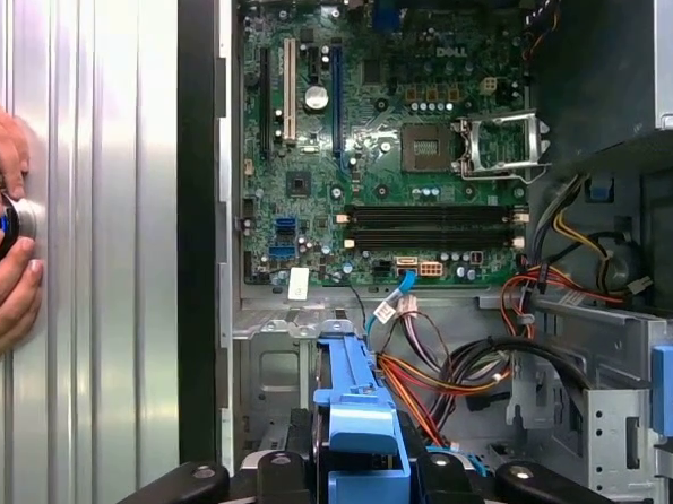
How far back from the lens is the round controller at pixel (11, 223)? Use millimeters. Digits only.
375
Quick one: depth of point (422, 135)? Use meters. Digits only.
0.385
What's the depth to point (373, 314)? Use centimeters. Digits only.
33.5
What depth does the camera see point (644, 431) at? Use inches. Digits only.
9.5
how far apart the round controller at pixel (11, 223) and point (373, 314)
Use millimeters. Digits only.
318
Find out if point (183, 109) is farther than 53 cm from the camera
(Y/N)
N
